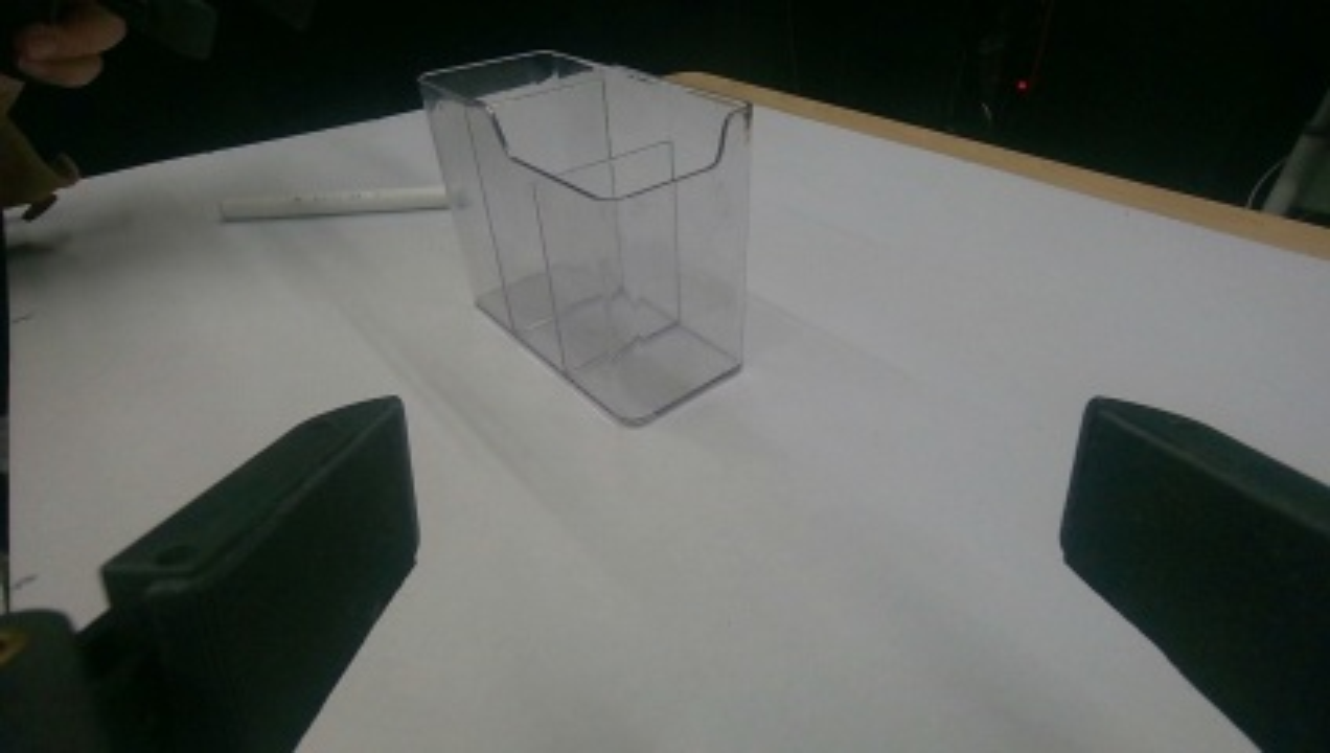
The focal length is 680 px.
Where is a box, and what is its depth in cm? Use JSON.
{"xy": [606, 230], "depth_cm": 20.0}
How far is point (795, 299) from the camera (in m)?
0.32
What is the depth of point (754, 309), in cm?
31.2
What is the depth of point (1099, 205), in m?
0.39
